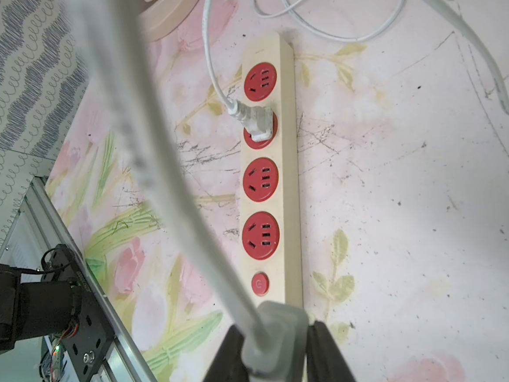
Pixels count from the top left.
> Suppose the power strip @ x=290, y=187 and the grey plug @ x=274, y=347 were aligned directly in front of the lens, one behind the other. Which would hide the other, the power strip @ x=290, y=187 or the grey plug @ x=274, y=347?
The grey plug
> Suppose a depth-based mist overlay is applied to the picture. Which of the grey plug @ x=274, y=347 or the power strip @ x=290, y=187 would be hidden more by the mist?
The power strip
> Panning which way, right or left, would be a mistake if you want the flower-printed table cover @ x=449, y=233 centred in the shot?
Left
> Reading the photo left to right like a line of English text, do you come to the flower-printed table cover @ x=449, y=233 before or after the photo's centre?
After
> Suppose the image is a map with north at the top. Is the grey plug @ x=274, y=347 north of the power strip @ x=290, y=187?
No
